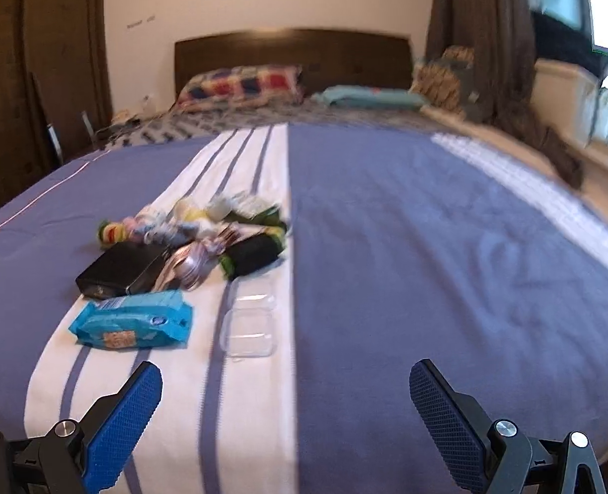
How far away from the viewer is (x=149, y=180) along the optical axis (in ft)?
1.64

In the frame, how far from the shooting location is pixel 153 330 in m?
0.17

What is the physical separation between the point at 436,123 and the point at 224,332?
4.164 ft

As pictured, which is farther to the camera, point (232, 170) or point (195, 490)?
point (232, 170)

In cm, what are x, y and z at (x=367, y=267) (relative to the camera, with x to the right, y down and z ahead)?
(5.2, 1.6, 24.7)

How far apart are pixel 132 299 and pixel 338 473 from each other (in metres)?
0.18

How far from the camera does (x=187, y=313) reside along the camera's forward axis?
0.20 m

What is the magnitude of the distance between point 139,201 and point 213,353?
1.107 ft

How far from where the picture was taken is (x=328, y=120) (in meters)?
1.00

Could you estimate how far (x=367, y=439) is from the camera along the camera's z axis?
13.4 cm

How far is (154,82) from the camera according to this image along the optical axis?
5.473 ft

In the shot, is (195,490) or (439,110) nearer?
(195,490)

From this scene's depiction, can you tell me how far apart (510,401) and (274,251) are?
20.7cm

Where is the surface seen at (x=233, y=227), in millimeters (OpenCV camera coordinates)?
(-63, -18, 272)

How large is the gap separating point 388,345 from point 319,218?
181 millimetres

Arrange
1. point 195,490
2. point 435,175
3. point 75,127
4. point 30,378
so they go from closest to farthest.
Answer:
point 195,490 → point 30,378 → point 435,175 → point 75,127

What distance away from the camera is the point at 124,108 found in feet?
5.70

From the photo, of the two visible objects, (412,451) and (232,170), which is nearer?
(412,451)

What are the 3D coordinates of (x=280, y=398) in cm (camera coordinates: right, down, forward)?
(-1.2, 8.1, 15.1)

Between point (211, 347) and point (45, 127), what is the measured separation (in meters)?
1.70

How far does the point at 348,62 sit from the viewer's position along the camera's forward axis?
1.62 meters

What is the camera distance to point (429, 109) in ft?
4.71

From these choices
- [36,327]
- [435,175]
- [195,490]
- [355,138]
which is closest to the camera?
[195,490]
